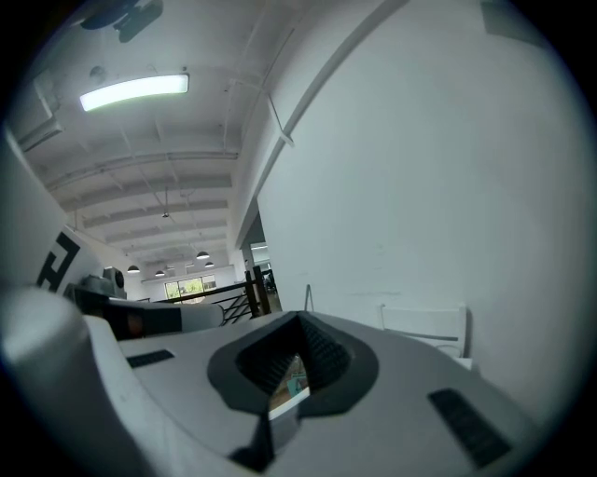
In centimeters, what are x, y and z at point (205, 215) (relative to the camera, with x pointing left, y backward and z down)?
(331.1, -439.0, -88.0)

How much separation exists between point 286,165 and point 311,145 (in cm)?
32.6

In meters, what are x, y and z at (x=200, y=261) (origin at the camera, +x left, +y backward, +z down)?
(4.412, -5.454, 0.917)

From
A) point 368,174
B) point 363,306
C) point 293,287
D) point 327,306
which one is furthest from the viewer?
point 293,287

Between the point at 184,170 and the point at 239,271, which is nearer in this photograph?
the point at 184,170

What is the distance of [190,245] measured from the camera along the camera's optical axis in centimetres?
512.6

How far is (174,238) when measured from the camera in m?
4.666

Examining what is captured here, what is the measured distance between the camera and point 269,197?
1460 mm

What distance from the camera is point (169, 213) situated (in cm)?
352.3

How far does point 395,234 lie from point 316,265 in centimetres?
54.2

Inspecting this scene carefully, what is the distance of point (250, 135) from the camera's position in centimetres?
167.9

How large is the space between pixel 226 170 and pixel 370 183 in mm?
3564

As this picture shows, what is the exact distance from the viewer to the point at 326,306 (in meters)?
0.876

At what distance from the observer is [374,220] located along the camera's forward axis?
0.543 m

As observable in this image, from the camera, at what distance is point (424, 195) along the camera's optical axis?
36.3 cm

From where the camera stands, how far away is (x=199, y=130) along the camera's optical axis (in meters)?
1.705

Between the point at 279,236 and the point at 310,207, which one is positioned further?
the point at 279,236

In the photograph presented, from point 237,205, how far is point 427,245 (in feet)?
10.431

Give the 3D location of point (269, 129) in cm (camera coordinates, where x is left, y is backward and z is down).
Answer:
(30.5, -116.7, -110.8)

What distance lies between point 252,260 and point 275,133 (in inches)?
167.13

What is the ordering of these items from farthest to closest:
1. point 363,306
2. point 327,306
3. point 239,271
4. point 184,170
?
point 239,271 → point 184,170 → point 327,306 → point 363,306

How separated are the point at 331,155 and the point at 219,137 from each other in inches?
93.97

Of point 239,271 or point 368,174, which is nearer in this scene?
point 368,174
